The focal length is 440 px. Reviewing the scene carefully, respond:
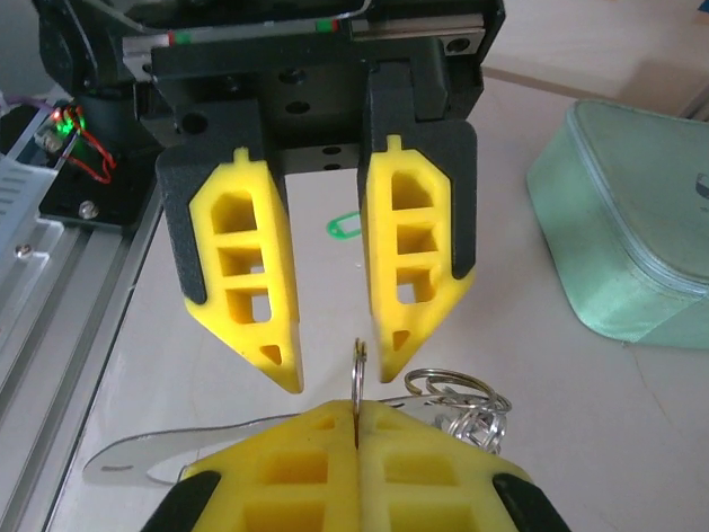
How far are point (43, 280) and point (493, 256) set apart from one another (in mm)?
361

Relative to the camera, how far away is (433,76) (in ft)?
0.36

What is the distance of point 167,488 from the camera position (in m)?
0.25

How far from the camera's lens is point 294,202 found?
396 mm

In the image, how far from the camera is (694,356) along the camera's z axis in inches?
15.63

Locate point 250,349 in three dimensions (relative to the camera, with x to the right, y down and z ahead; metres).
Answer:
(-0.027, 0.022, 0.114)

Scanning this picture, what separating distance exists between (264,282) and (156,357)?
214 millimetres

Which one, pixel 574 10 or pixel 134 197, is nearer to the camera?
pixel 134 197

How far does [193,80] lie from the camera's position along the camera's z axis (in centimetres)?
10.5

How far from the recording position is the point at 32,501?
23.1 centimetres

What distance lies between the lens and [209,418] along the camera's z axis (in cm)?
27.4

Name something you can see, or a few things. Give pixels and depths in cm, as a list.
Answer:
- green key (344,225): 39.2 cm

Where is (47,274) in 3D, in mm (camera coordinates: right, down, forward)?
(-213, 6, 303)

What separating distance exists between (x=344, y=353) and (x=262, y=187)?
0.752ft

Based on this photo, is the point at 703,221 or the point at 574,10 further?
the point at 574,10

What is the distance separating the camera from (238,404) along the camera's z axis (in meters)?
0.28

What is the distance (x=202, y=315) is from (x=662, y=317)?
0.37 metres
